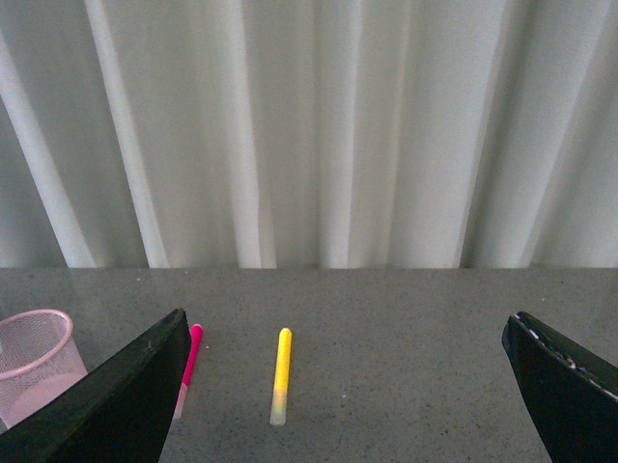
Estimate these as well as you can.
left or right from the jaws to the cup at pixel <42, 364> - Left
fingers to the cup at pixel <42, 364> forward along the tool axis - 6.3 in
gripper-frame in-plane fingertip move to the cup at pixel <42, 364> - 9.7 in left, 7.8 in down
